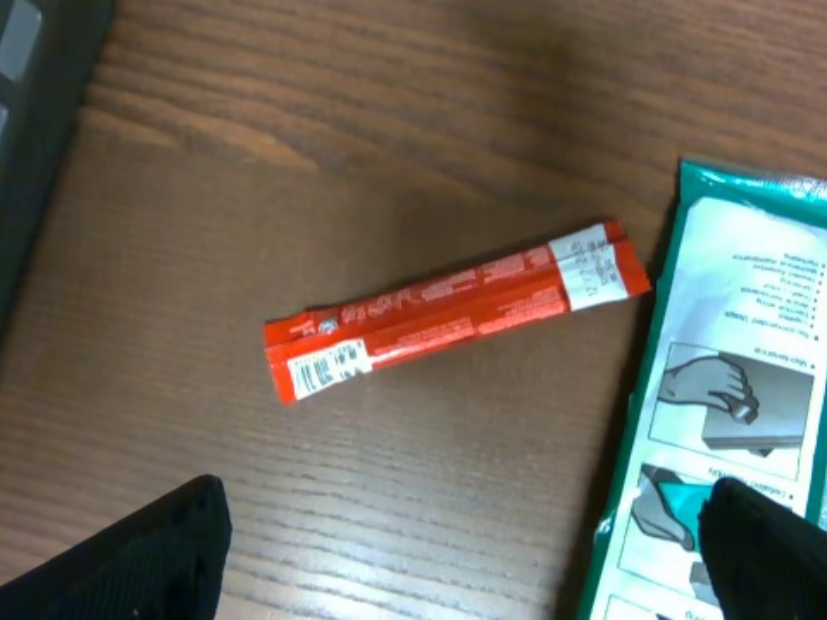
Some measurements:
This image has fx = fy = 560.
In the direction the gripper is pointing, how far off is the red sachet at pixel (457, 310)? roughly 135 mm
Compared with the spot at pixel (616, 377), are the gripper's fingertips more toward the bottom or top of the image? bottom
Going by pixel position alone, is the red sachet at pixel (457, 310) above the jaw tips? yes
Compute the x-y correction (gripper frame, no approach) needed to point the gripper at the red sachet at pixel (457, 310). left by 1 mm, then down by 28 mm
